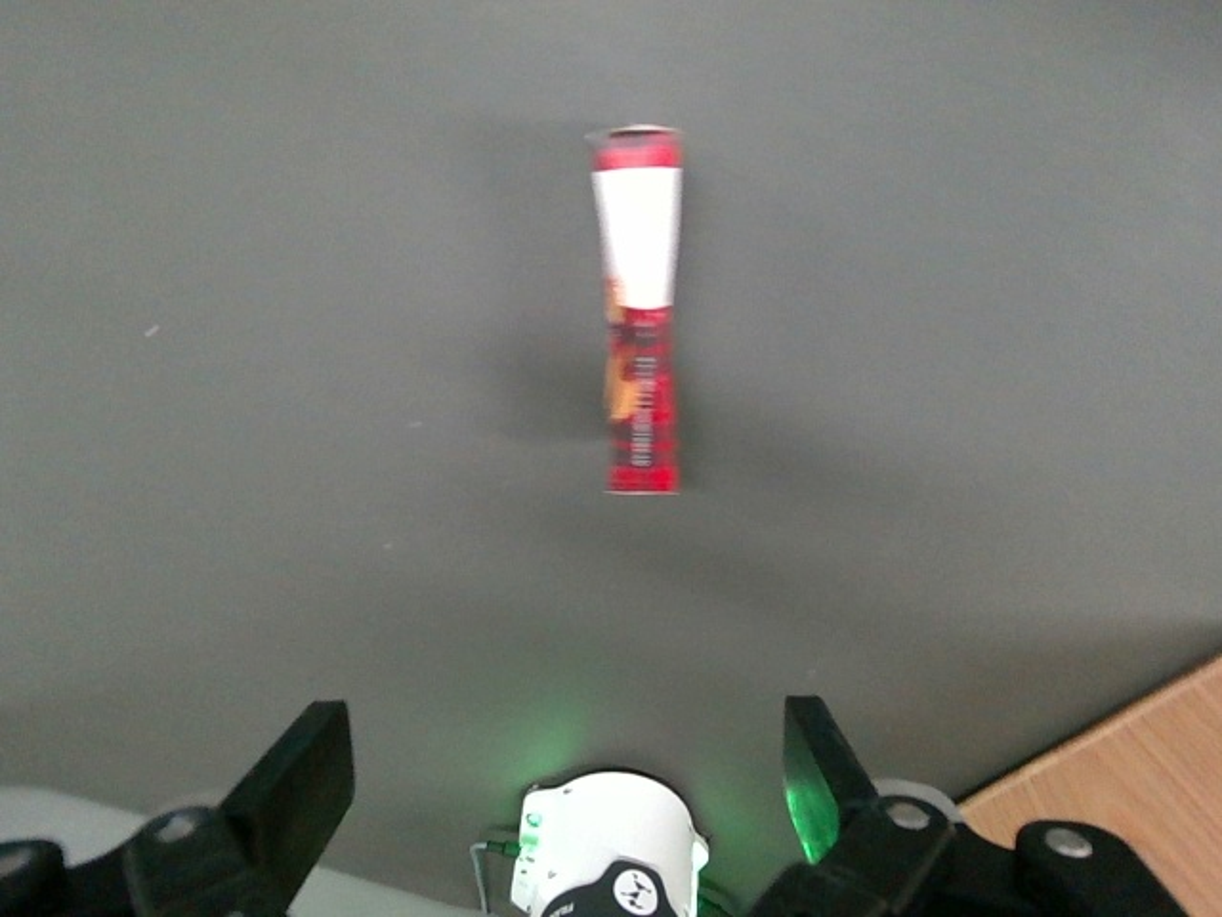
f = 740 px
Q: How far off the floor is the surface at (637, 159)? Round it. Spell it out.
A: Ten centimetres
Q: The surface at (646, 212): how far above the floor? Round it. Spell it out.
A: Ten centimetres
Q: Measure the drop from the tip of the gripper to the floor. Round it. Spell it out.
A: Thirty-nine centimetres
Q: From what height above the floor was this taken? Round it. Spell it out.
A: Fifty-two centimetres
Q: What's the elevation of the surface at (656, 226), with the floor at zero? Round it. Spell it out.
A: Ten centimetres
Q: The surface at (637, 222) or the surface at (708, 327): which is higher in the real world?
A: The surface at (637, 222)
